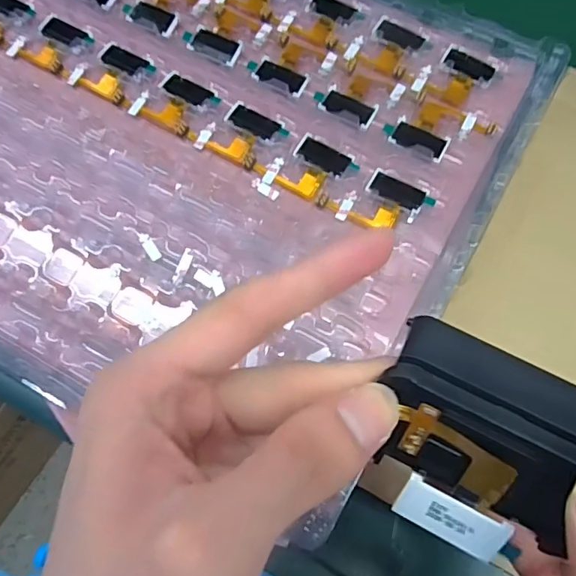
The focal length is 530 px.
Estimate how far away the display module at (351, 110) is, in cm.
30.5
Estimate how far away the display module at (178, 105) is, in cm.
30.7
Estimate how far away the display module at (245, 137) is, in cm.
30.1
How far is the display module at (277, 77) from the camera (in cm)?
31.2
